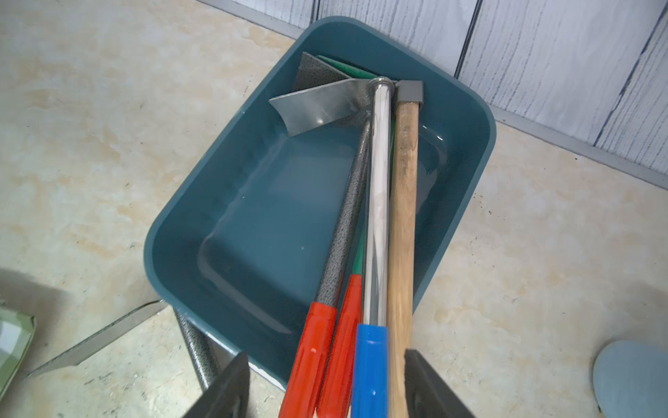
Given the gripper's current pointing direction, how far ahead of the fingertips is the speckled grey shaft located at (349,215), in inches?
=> About 5.8 in along the axis.
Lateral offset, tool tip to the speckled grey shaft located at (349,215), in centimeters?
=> Roughly 1.8 cm to the right.
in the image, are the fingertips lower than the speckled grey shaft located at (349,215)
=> Yes.
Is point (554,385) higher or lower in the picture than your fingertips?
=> In the picture, point (554,385) appears lower than the fingertips.
